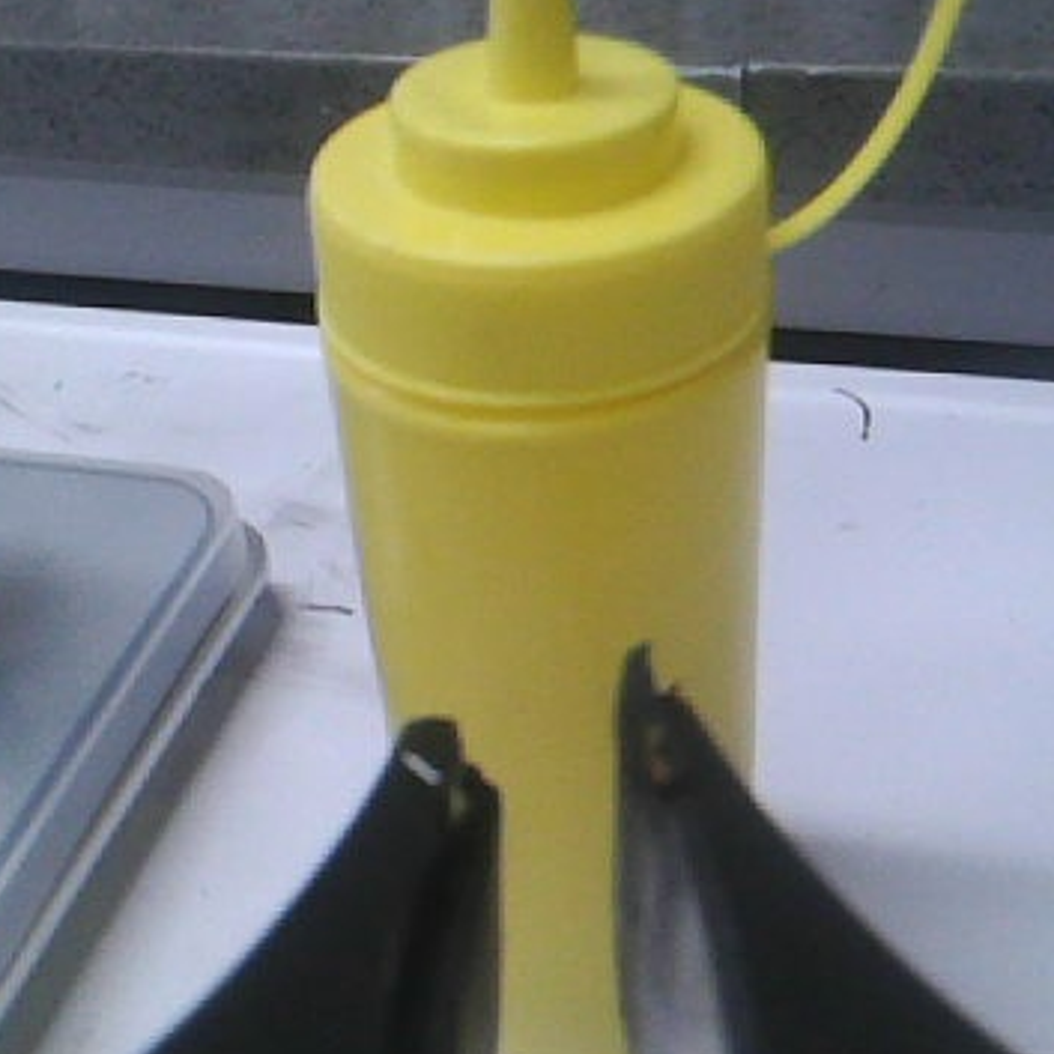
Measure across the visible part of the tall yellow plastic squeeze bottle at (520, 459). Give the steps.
Physical size: about 6.0 cm
Edge pixels: (349, 464), (761, 452)
Apparent size = sqrt((761 - 349)^2 + (464 - 452)^2) = 412 px
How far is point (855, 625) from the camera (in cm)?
35.3
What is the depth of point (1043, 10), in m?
0.426
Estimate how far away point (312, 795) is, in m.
0.321
